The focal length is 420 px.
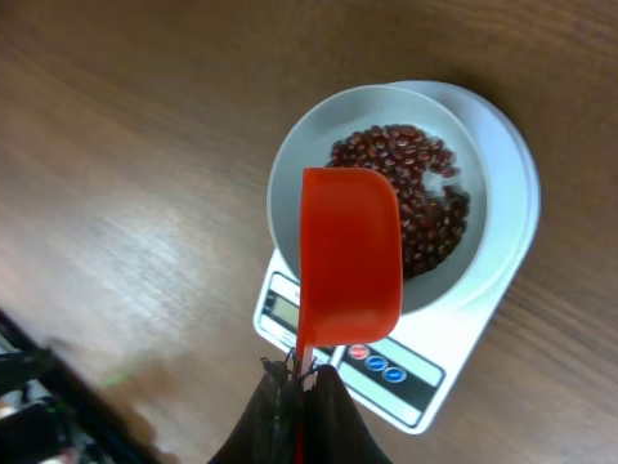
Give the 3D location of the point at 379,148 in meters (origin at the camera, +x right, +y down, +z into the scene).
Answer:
(0.042, -0.049, 0.248)

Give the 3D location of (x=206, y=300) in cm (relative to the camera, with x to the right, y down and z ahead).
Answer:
(-9.5, 6.4, 38.8)

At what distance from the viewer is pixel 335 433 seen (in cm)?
6.2

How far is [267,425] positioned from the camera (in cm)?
6.4

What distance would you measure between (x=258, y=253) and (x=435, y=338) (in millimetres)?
160

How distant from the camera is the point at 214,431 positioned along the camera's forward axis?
1.310 ft

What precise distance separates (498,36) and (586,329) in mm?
187

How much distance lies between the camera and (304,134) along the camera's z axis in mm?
235

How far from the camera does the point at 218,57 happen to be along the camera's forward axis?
358 mm

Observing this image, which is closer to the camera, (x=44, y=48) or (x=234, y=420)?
(x=234, y=420)

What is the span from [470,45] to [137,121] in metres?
0.31

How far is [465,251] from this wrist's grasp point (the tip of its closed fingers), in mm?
142

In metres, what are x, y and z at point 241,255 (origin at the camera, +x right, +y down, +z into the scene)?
(-0.059, 0.021, 0.365)

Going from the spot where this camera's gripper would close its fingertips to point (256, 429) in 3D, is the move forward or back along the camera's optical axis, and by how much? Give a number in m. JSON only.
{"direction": "back", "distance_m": 0.032}

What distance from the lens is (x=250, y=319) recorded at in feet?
1.20

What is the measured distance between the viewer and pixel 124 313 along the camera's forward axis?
44.3cm

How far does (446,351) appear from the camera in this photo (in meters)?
0.27

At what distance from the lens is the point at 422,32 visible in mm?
279

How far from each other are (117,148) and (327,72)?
0.24 meters

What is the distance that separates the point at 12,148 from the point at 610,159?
2.000 ft

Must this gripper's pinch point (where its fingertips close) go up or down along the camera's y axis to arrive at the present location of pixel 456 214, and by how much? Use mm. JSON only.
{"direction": "up", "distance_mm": 44}

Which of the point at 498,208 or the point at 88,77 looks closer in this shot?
the point at 498,208

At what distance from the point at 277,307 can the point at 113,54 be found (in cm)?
30.4

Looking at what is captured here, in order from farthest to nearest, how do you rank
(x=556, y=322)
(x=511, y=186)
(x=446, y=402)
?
(x=446, y=402), (x=556, y=322), (x=511, y=186)

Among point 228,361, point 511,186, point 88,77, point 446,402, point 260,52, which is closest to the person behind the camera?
point 511,186

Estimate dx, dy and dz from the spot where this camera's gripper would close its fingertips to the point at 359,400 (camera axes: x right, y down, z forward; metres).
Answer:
(0.038, 0.090, 0.214)

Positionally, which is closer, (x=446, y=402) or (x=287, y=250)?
(x=287, y=250)
